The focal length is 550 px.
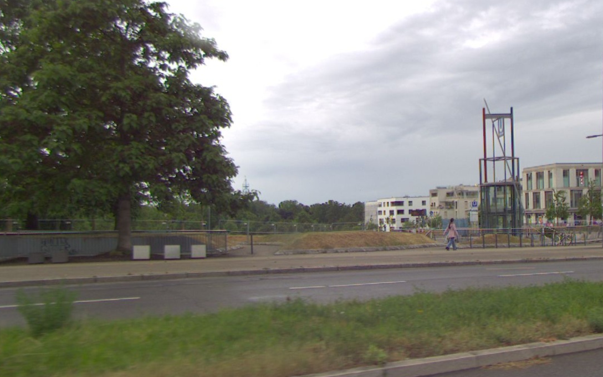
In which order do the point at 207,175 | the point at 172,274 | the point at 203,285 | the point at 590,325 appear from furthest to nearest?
the point at 207,175 > the point at 172,274 > the point at 203,285 > the point at 590,325

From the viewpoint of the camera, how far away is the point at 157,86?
2184cm

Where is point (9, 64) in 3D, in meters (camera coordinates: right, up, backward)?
(-10.57, 4.31, -21.75)

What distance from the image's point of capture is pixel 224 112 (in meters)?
21.9

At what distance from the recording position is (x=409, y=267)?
1483cm

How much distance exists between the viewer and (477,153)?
161 ft

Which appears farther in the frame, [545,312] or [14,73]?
[14,73]

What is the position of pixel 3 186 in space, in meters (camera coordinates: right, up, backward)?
(-11.38, 0.04, -22.68)

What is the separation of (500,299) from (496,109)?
149 feet

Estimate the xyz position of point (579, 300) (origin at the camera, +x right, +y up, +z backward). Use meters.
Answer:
(4.22, -1.62, -7.79)

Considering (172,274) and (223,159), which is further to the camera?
(223,159)

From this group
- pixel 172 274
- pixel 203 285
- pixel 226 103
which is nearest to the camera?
pixel 203 285

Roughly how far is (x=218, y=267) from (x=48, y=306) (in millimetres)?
8392

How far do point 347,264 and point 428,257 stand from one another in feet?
9.82

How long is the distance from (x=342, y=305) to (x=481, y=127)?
4529 cm

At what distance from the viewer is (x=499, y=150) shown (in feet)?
156

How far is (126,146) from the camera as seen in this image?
19.6m

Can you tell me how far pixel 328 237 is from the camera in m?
27.7

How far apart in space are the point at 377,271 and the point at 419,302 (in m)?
6.32

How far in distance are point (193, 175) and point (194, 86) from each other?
3312 millimetres

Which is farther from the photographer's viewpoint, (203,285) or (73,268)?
(73,268)

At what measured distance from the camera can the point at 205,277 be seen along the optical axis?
12857mm

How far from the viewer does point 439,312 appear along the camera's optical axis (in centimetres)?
688
